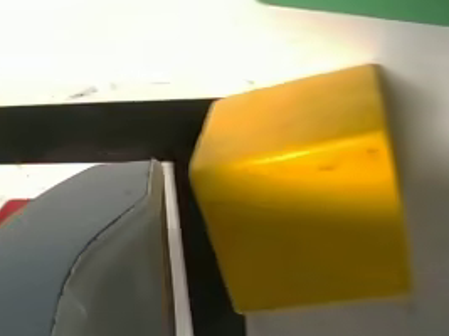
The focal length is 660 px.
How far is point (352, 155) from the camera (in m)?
0.130
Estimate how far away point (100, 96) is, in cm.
17.9
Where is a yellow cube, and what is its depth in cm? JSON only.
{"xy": [293, 177], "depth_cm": 13.5}
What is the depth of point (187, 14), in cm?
16.1
